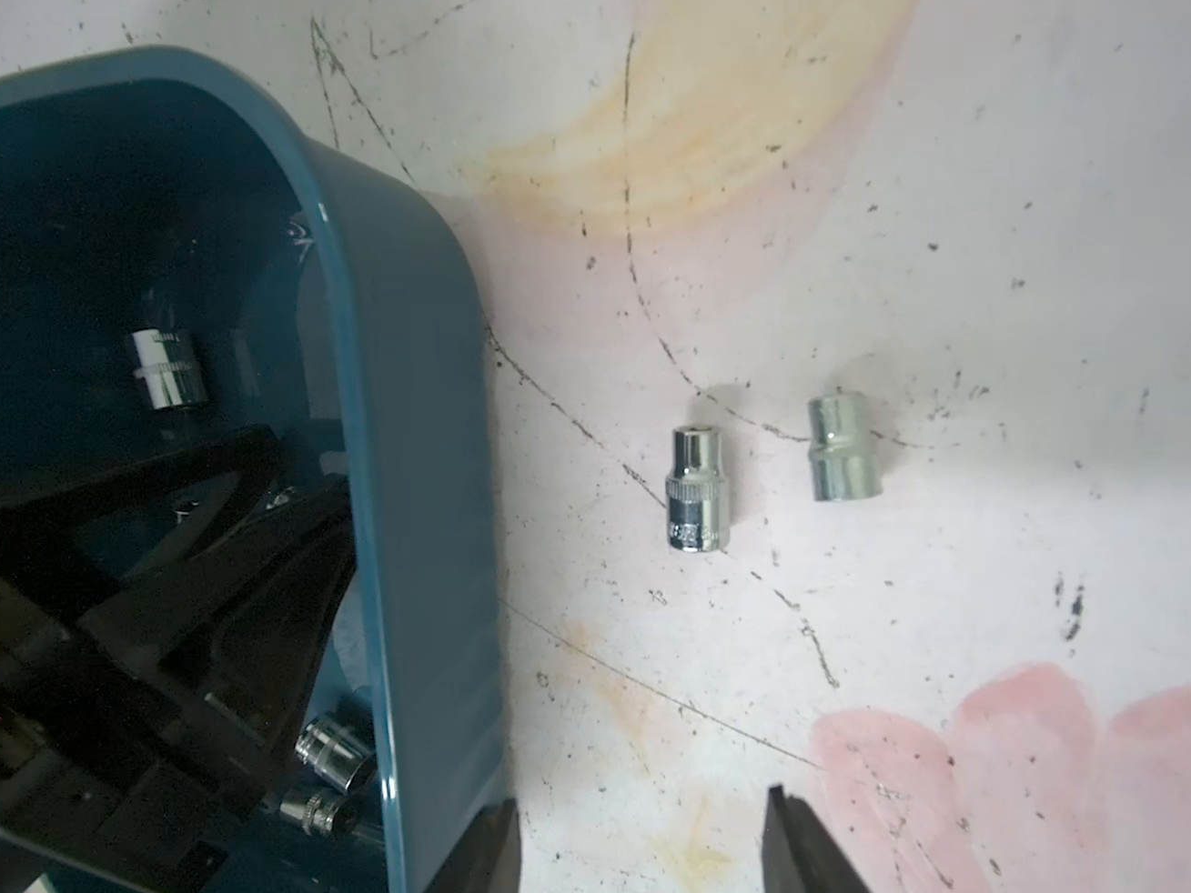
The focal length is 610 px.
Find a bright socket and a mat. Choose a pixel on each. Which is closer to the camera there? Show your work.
Bright socket: at (700, 502), depth: about 15.4 cm
Mat: at (1095, 238), depth: about 12.8 cm
Depths: 12.8 < 15.4
Closer to the camera: mat
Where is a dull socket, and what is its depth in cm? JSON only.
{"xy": [841, 447], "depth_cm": 14.1}
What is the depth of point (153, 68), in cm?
12.3
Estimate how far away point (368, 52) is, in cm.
17.9
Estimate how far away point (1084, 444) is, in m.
0.14
